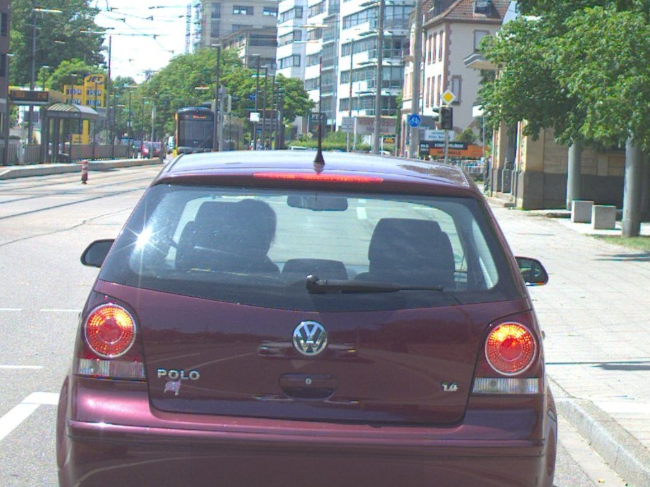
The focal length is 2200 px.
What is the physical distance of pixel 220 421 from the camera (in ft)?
22.3

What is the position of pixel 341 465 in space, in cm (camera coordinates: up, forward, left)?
(-67, 669, -5)

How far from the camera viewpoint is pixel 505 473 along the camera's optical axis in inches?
264

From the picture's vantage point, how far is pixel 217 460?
6.67 metres

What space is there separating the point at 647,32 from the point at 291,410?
34.3 metres

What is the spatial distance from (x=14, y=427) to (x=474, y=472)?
487cm

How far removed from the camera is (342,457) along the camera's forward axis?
21.8ft

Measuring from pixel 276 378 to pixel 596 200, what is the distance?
44.1 meters

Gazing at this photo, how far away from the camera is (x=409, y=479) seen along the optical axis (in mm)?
6663

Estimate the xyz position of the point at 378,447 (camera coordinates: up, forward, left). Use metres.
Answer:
(-0.61, 6.66, -0.16)

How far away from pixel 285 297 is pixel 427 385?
1.72ft

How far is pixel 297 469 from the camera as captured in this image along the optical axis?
667 centimetres

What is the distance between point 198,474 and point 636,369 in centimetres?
932

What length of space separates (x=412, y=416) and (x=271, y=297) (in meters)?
0.59

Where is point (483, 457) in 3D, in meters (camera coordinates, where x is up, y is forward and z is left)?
(-0.65, 6.71, -0.48)

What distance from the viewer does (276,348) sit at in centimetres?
675

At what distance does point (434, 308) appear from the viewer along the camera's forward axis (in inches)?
267

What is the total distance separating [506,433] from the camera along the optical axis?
22.3ft
